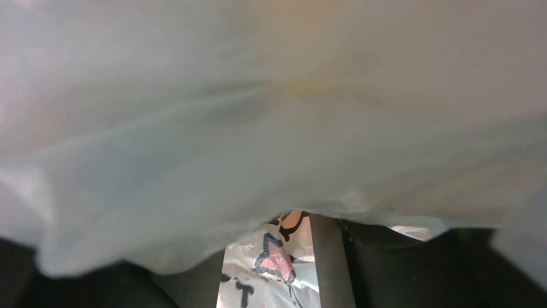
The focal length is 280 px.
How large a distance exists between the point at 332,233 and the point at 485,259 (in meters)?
0.06

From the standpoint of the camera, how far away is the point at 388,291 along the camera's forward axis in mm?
55

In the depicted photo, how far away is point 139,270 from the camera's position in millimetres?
51

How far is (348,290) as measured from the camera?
2.81 inches

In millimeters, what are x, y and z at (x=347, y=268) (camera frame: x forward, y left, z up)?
(71, -20, -30)

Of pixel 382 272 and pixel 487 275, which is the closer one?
pixel 487 275

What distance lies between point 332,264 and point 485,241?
0.200ft

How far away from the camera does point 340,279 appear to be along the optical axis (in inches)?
3.15

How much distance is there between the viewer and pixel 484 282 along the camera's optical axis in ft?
0.10

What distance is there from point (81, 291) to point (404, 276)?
0.05 meters

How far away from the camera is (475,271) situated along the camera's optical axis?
0.03 m

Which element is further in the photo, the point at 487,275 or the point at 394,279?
the point at 394,279

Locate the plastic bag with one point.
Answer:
[270,128]

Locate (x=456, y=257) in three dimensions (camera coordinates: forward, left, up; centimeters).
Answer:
(3.5, -2.4, -1.3)

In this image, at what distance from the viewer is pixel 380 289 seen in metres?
0.06

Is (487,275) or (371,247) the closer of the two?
(487,275)

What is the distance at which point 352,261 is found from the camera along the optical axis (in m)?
0.07
